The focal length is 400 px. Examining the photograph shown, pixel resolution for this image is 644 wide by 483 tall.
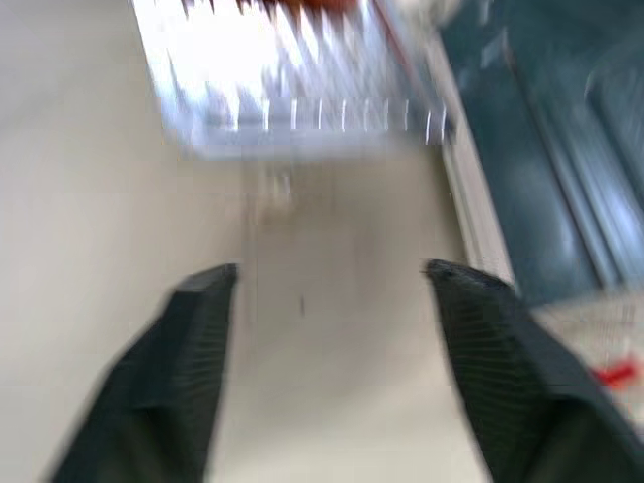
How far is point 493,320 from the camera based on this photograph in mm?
70

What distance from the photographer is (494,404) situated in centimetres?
6.8

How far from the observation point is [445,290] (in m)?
0.093

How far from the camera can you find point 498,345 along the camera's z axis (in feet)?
0.220

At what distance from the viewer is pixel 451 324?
0.089 m

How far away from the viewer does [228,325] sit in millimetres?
93

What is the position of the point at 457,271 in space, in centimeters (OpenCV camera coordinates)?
(3.2, 0.7, 8.9)

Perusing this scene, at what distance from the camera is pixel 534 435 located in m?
0.060

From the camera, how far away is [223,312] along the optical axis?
0.087 meters

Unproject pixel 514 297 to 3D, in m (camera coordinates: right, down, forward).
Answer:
(0.036, 0.010, 0.073)

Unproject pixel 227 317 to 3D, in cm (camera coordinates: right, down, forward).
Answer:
(-2.0, 1.8, 9.1)

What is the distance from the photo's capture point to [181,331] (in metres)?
0.068
